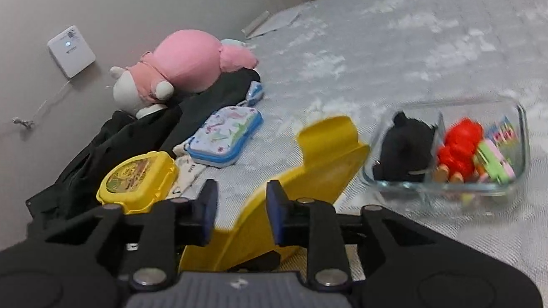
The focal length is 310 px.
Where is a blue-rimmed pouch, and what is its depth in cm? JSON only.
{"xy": [225, 140], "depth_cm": 59.6}
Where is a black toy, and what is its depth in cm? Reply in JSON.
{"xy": [404, 152], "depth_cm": 29.5}
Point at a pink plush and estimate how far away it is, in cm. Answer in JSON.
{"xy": [184, 67], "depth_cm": 93.9}
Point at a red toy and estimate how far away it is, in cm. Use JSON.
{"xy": [462, 150], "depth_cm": 26.0}
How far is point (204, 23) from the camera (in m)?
1.36
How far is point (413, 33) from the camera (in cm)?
62.5
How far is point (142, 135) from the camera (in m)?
0.75
